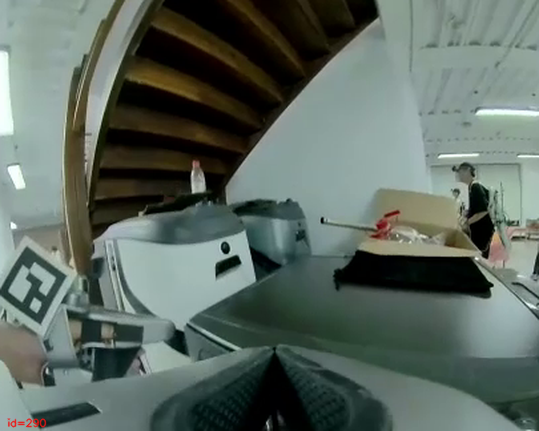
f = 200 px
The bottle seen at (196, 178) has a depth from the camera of 90.2 centimeters.
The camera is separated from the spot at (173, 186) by 172.6 centimeters.
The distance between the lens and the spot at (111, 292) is 65.8 centimeters.
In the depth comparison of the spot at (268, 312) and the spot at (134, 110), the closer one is the spot at (268, 312).
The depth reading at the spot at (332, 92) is 149.5 centimeters.
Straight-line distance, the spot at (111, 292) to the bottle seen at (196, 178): 60.5 centimeters.
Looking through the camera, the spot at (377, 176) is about 143.4 centimeters away.
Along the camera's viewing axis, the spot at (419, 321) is 22.3 centimeters out.
